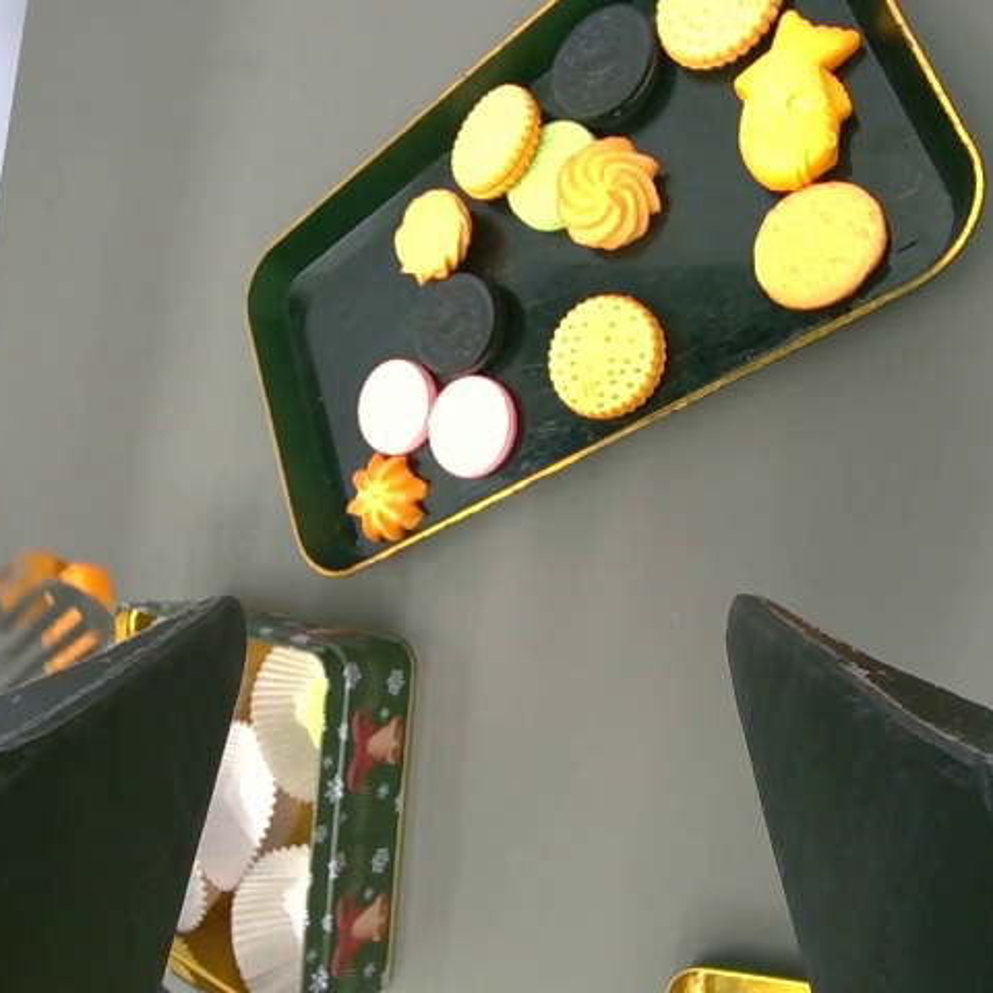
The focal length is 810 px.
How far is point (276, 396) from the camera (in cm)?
41.6
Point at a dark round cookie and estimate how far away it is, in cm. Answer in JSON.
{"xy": [603, 73], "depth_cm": 31.9}
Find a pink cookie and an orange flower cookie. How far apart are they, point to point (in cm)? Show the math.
Pink cookie: pixel (474, 418), depth ≈ 35.1 cm
Orange flower cookie: pixel (609, 191), depth ≈ 30.8 cm
Difference in the image plane ≈ 9.8 cm
Depth difference = 35.1 - 30.8 = 4.3 cm
Total distance = sqrt(difference in the image plane^2 + depth difference^2) = sqrt(9.8^2 + 4.3^2) = 10.7 cm
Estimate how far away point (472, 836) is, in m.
0.35
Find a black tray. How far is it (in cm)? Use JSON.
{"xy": [332, 298], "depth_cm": 42.1}
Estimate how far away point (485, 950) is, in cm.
34.5
